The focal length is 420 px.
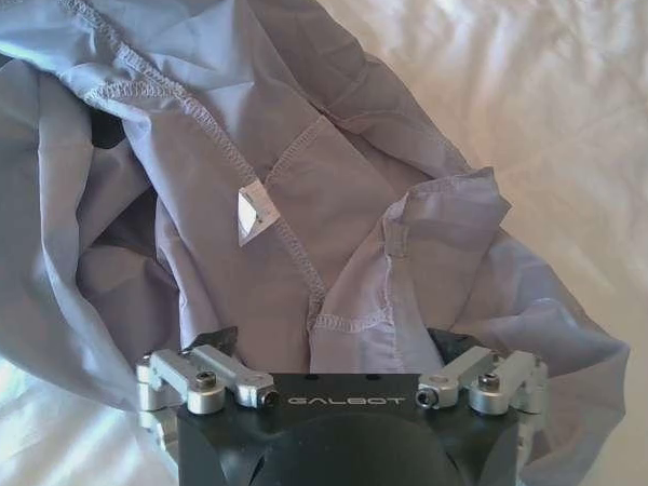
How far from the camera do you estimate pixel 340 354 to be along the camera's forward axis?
0.811ft

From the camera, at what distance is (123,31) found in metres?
0.256

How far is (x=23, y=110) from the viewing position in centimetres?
22.1

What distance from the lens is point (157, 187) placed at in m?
0.223

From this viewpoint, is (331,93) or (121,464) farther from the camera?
(331,93)

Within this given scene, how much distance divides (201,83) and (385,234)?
0.491 feet

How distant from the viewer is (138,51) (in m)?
0.258

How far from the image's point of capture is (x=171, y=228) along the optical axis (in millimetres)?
221

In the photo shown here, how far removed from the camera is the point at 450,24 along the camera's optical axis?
52.8cm

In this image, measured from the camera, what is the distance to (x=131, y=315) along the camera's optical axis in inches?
8.89

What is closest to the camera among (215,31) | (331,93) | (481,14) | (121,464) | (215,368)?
(215,368)

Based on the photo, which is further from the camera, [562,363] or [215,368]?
[562,363]

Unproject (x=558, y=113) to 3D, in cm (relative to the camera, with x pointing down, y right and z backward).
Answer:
(-14.5, 26.3, -47.8)

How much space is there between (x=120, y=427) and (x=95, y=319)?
2.50 inches

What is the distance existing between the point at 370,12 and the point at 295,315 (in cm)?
41.3

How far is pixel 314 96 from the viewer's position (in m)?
0.352

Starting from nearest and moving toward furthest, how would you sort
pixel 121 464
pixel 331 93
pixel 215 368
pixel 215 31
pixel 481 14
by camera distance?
pixel 215 368 → pixel 121 464 → pixel 215 31 → pixel 331 93 → pixel 481 14

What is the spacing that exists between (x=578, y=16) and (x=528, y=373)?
0.706 meters

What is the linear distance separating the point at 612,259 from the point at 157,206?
0.391 meters

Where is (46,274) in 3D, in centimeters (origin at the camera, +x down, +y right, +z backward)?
(1.7, -14.4, -21.5)

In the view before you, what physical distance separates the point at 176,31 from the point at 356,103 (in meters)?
0.159

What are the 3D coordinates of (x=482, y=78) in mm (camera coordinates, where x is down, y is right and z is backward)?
(-188, 180, -484)

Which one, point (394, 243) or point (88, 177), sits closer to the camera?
point (88, 177)
